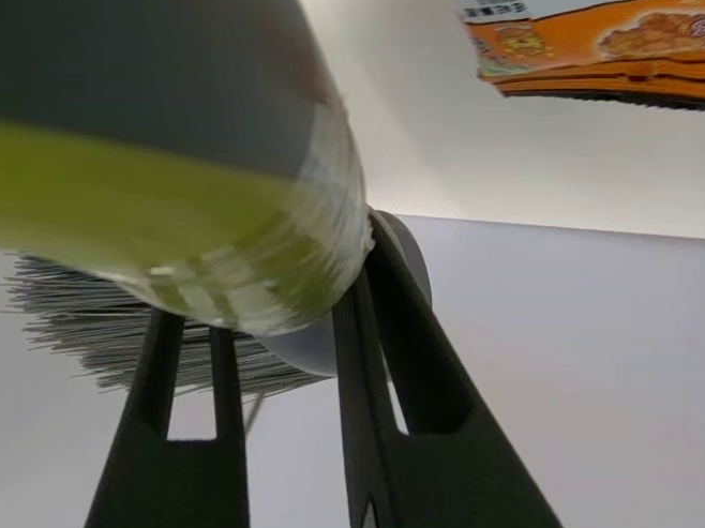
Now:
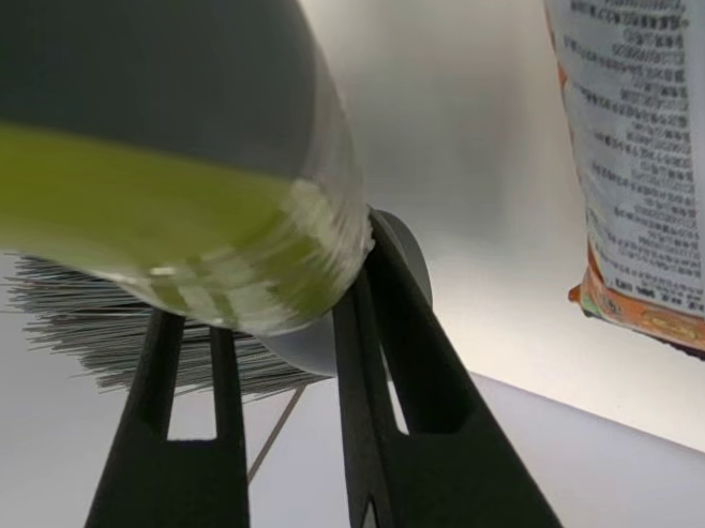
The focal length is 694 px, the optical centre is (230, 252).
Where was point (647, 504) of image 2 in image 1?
[632, 294]
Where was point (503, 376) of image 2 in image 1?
[498, 222]
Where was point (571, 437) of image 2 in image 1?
[559, 254]
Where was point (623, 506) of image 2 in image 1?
[610, 299]
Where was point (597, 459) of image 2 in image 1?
[584, 267]
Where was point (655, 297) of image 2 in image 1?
[497, 15]
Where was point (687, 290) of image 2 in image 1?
out of view
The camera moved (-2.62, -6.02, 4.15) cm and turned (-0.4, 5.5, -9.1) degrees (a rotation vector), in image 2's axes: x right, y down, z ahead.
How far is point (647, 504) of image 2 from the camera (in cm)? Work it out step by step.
In image 1: (632, 294)
Lens distortion: small
Without the rotation = (632, 294) rotated by (0.4, -5.5, 9.1) degrees = (537, 342)
Parallax in y = 342 - 504 = -162 px
Pixels from centre = 342 - 252 = 90 px
Depth = (focal length * move down - pixels from centre * move ahead) / parallax = (694 * (-6.02) - 90 * 4.15) / (-162) = (-4177.88 - 373.5) / (-162) = -4551.38 / (-162) = 28.1 cm
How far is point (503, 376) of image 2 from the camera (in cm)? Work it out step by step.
In image 1: (498, 222)
Lens distortion: small
Without the rotation = (498, 222) rotated by (0.4, -5.5, 9.1) degrees = (426, 254)
Parallax in y = 254 - 376 = -122 px
Pixels from centre = 254 - 252 = 2 px
Depth = (focal length * move down - pixels from centre * move ahead) / parallax = (694 * (-6.02) - 2 * 4.15) / (-122) = (-4177.88 - 8.3) / (-122) = -4186.18 / (-122) = 34.3 cm
